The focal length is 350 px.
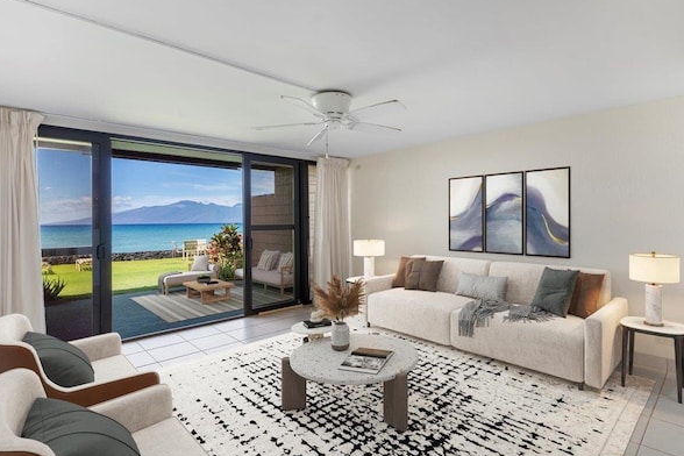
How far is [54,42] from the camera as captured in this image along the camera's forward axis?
221 centimetres

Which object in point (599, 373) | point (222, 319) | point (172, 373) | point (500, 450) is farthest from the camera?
point (222, 319)

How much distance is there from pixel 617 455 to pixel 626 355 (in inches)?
47.6

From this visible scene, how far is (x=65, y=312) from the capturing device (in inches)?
159

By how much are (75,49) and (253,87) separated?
1.19m

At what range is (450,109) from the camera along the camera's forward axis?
3.58 meters

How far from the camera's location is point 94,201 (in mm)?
4051

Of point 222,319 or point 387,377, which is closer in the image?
point 387,377

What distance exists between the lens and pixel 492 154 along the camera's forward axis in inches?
176

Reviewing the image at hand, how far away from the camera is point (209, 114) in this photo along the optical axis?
3.73 meters

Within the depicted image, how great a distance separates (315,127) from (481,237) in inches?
102

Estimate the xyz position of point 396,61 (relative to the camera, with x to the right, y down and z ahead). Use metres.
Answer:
(0.39, -1.20, 2.47)

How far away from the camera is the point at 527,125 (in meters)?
4.14

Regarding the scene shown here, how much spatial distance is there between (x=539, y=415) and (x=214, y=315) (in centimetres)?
453

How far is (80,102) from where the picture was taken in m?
3.33

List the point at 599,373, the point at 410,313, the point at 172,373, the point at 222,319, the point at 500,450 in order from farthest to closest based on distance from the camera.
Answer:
the point at 222,319
the point at 410,313
the point at 172,373
the point at 599,373
the point at 500,450

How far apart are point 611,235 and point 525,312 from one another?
1.26 m

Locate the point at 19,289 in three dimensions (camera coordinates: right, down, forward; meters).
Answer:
(-3.13, 0.59, 3.46)

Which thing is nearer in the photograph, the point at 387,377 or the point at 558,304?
the point at 387,377

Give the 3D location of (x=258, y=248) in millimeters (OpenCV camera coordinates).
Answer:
(-1297, 316, 5483)

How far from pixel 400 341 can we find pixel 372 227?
320 centimetres

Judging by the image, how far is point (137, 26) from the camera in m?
2.04

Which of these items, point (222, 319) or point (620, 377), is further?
point (222, 319)
